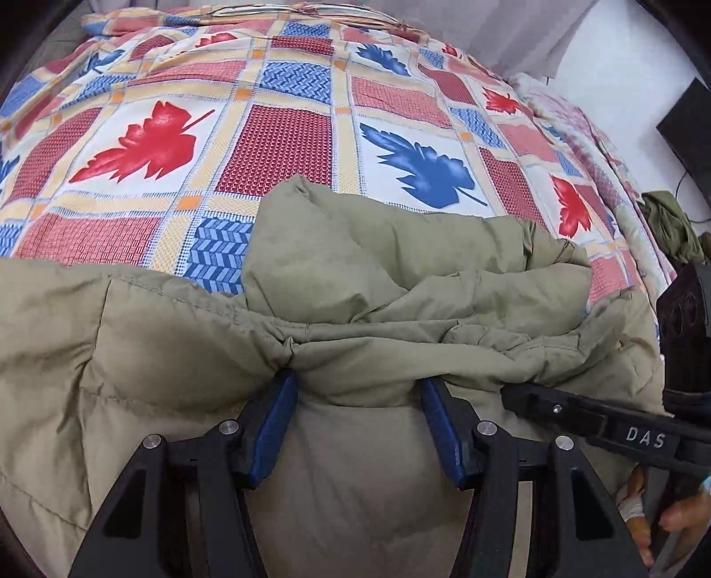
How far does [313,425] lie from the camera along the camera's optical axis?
4.10 inches

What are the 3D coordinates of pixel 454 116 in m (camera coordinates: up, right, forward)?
(0.294, 0.152, 0.338)

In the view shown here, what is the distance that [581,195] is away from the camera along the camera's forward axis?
1.240ft

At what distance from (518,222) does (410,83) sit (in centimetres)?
33.1

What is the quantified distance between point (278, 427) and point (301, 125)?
0.282m

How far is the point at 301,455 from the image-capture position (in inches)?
3.76

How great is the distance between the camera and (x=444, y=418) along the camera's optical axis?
84 mm

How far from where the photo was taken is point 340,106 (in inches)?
10.78

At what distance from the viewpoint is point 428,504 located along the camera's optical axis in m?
0.086

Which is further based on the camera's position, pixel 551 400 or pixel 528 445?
pixel 551 400

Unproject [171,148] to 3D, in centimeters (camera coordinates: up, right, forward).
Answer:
(14.6, -17.5, 18.2)

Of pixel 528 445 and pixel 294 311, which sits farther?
pixel 294 311

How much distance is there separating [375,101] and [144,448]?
1.323ft

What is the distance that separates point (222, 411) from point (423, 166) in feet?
0.910

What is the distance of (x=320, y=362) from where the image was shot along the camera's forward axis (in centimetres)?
10.8

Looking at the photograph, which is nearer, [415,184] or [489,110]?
[415,184]

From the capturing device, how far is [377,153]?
246 millimetres
